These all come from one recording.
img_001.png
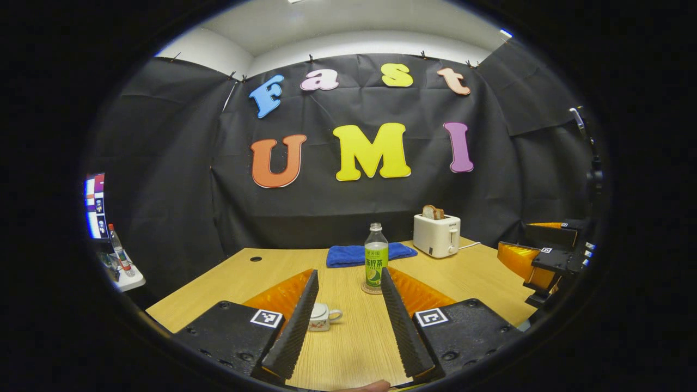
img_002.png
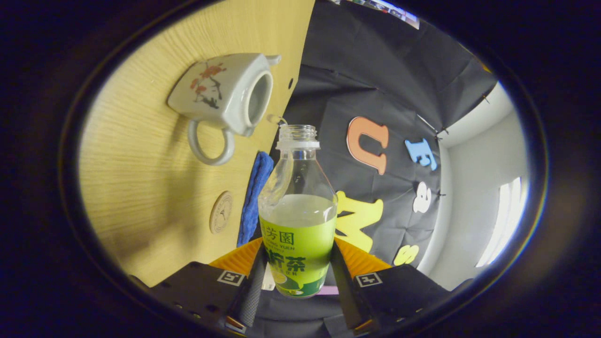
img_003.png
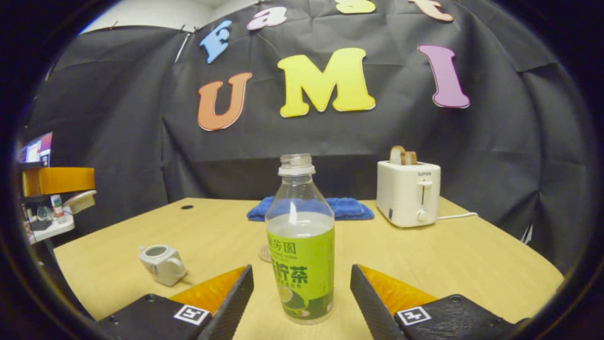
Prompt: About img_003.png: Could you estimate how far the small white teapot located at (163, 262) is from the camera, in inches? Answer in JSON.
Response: {"result_in": 8.5}

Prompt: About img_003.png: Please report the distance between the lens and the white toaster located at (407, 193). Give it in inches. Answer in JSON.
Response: {"result_in": 15.4}

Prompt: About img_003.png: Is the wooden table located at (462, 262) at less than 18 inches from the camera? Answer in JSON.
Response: {"result": true}

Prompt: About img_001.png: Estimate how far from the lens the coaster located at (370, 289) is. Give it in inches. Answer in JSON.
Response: {"result_in": 16.3}

